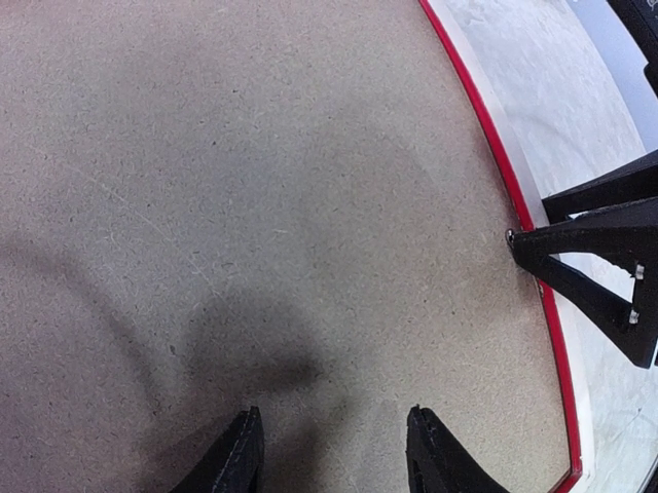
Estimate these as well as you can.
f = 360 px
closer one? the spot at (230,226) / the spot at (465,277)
the spot at (230,226)

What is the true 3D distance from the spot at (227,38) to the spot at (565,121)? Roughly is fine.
25 centimeters

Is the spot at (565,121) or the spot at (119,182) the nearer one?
the spot at (119,182)

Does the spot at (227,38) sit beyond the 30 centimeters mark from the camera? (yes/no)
no

